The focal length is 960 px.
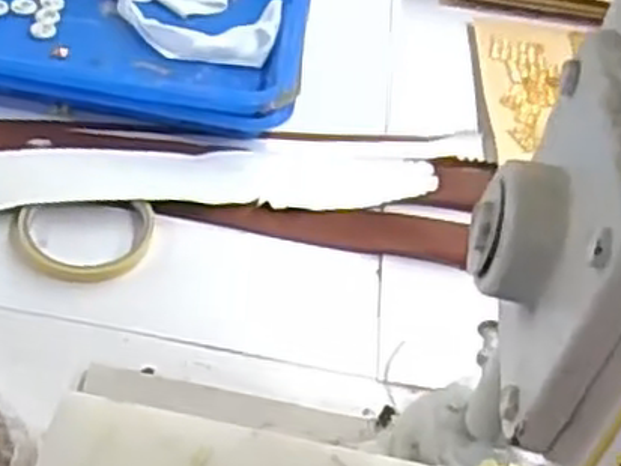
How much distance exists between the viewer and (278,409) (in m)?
0.552

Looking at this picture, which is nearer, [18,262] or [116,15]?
[18,262]

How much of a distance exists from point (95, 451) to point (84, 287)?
0.517 ft

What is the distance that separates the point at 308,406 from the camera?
1.820 feet

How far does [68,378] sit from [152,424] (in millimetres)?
93

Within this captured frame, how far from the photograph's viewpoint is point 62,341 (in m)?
0.554

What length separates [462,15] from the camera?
2.746ft

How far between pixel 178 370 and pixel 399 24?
39.7cm

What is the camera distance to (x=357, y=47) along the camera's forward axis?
794mm

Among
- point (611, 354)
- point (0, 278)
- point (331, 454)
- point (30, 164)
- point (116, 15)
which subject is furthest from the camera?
point (116, 15)

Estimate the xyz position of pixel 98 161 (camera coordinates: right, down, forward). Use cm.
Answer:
(-14.5, -4.9, 64.7)

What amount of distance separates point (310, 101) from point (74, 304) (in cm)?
25.8

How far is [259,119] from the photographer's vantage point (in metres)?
0.679

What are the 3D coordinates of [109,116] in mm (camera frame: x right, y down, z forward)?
(-145, -84, 680)

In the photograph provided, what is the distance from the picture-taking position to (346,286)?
0.621 metres

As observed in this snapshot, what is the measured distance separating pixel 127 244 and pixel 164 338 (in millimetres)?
76

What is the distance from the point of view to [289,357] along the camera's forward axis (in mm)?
582

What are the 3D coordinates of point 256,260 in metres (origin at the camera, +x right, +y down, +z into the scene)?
(-0.035, 0.018, 0.623)

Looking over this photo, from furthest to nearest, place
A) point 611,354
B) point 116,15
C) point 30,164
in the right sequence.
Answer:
1. point 116,15
2. point 30,164
3. point 611,354

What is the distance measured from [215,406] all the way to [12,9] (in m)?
0.379

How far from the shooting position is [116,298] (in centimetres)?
58.6

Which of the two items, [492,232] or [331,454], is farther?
[331,454]
